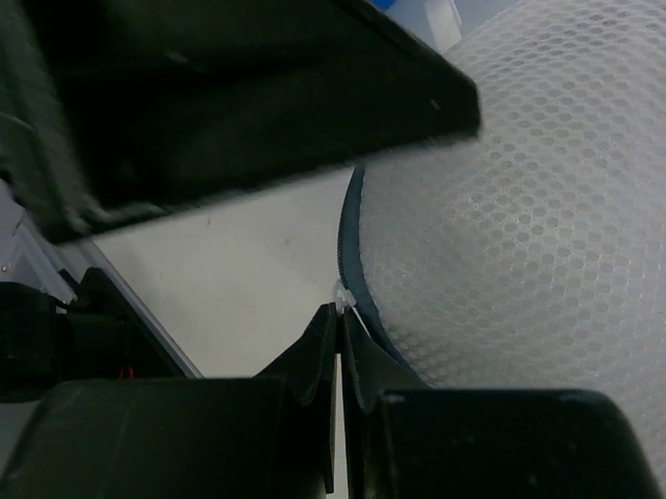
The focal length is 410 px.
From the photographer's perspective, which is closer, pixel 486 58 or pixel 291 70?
pixel 291 70

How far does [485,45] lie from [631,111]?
0.046 m

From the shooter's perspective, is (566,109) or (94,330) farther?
(94,330)

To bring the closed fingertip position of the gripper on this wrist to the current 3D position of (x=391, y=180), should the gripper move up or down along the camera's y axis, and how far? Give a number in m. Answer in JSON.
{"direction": "up", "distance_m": 0.044}

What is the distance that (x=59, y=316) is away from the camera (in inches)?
14.01

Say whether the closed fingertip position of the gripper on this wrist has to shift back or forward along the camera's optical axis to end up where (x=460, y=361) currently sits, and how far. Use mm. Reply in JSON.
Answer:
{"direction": "back", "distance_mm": 28}

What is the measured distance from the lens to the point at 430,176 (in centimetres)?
12.8

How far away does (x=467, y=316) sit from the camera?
12.0 centimetres

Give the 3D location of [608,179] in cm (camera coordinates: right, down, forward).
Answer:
(7.2, -2.2, 10.8)

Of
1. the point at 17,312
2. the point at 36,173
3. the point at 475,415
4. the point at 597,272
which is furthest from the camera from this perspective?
the point at 17,312

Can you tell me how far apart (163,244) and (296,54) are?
1.251 feet

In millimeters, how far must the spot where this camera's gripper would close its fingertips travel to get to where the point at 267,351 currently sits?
206

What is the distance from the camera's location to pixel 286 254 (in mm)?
341

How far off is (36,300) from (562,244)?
0.380m

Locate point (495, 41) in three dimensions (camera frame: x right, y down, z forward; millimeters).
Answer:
(49, -68, 125)

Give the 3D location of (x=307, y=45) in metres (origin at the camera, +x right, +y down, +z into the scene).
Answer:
(-0.006, -0.041, 0.077)

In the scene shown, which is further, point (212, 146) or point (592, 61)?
point (592, 61)

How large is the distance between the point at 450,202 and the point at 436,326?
0.125ft

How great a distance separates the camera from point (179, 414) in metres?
0.033

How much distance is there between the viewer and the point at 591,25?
11.6 centimetres

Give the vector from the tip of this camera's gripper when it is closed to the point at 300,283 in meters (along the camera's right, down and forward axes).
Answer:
(-0.029, 0.000, 0.182)

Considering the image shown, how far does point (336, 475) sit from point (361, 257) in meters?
0.224

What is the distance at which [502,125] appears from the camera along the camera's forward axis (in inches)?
4.70

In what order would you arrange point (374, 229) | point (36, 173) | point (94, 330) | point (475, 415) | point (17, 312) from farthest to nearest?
point (94, 330), point (17, 312), point (374, 229), point (36, 173), point (475, 415)

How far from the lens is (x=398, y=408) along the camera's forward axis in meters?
0.034

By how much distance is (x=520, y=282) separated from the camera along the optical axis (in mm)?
113

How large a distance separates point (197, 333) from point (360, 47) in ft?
1.143
